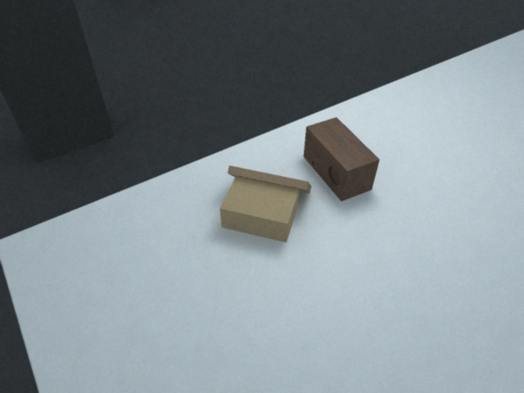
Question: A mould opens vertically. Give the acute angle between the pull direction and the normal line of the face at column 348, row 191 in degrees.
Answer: 90 deg.

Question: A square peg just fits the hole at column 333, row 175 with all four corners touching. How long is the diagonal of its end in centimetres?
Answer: 4 cm.

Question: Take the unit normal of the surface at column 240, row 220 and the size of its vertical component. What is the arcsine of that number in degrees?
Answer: 0 deg.

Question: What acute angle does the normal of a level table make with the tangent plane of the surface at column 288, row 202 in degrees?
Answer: 90 deg.

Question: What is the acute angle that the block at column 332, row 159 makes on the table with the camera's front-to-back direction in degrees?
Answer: 26 deg.

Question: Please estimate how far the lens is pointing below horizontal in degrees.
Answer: 46 deg.

